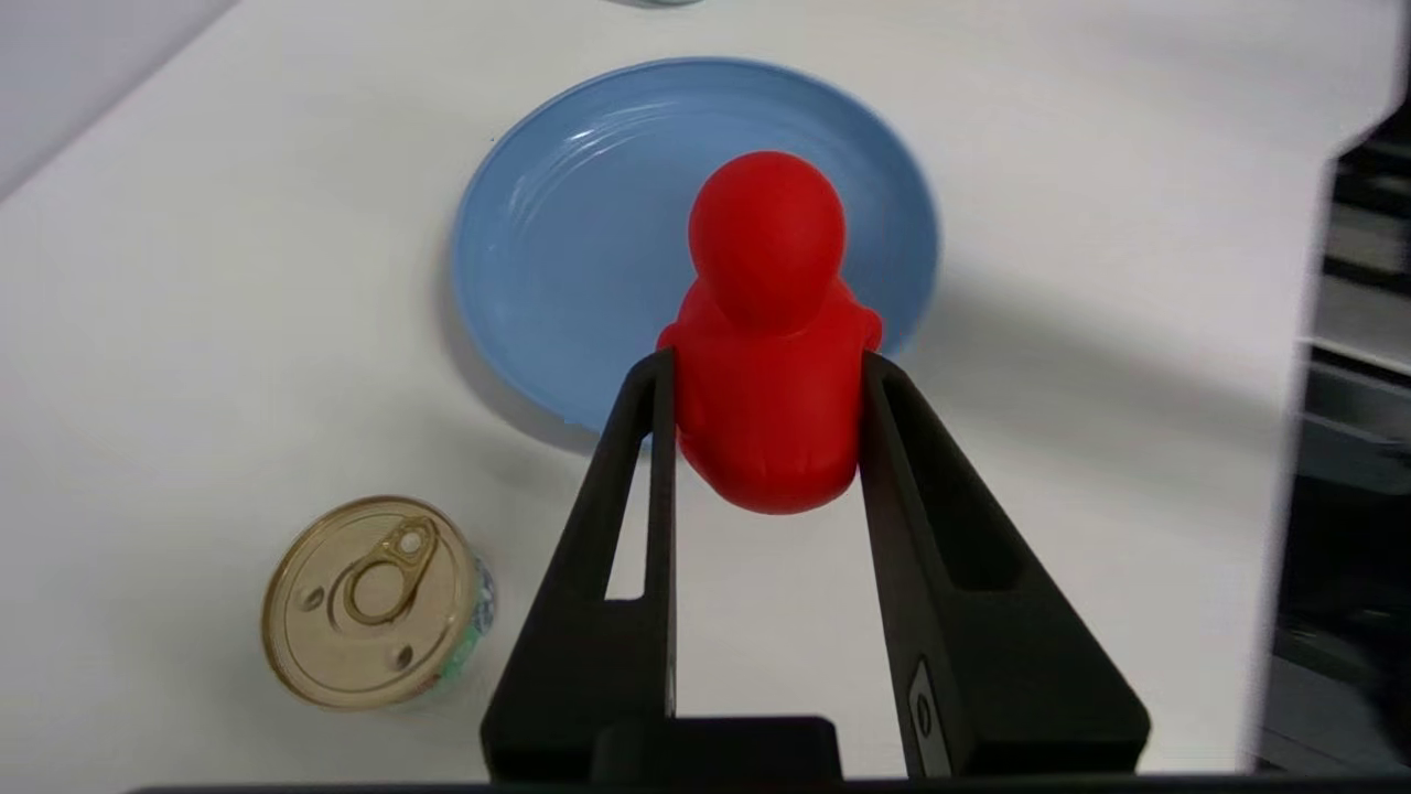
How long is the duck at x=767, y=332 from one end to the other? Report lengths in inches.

Roughly 2.1 in.

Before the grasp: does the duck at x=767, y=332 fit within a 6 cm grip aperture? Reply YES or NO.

YES.

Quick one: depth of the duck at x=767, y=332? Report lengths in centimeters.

Looks like 10.9 cm.

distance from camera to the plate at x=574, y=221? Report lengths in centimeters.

Close to 32.3 cm.

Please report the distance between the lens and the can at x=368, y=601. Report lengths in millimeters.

Maybe 222 mm.

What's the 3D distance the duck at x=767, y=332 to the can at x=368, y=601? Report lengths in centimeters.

The distance is about 17.8 cm.

